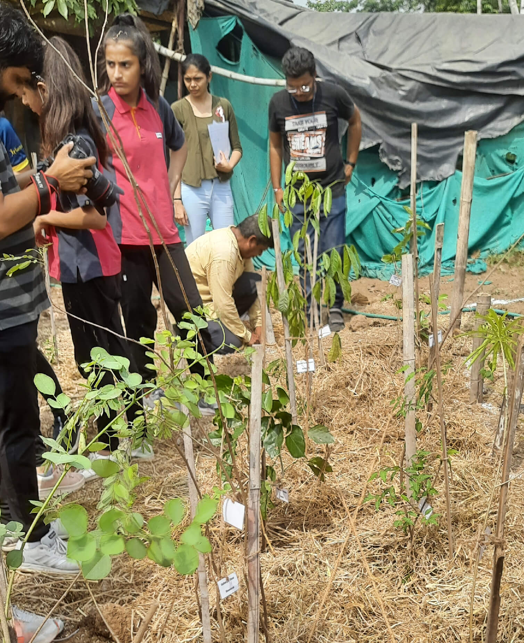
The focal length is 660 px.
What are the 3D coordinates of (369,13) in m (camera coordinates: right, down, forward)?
(1.18, -3.37, 7.23)

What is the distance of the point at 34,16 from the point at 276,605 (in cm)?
477

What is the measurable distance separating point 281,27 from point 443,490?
476 centimetres

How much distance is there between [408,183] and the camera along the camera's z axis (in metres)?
6.11

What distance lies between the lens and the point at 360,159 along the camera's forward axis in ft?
20.5

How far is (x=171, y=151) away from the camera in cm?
296

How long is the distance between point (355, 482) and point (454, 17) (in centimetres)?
604

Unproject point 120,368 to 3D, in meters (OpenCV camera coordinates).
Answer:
(-0.23, 0.08, 1.08)

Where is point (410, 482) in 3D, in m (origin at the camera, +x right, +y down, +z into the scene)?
(0.44, 0.48, 1.96)

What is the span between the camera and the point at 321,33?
22.6ft

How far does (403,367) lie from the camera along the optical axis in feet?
6.76

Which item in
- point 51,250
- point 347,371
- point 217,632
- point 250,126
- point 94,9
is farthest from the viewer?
point 250,126

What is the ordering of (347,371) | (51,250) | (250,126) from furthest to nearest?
1. (250,126)
2. (347,371)
3. (51,250)

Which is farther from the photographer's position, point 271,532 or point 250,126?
point 250,126

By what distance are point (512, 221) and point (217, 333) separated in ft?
12.6

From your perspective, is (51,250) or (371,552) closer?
(371,552)

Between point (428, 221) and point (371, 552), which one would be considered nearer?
point (371, 552)

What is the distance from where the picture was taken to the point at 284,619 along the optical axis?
178 cm

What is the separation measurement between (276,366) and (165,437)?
77cm

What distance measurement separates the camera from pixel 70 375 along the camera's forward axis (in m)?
3.78

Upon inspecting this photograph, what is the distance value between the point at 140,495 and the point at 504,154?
17.0 ft

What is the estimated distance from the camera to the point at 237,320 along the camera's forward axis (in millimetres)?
3431

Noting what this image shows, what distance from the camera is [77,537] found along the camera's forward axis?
85 centimetres
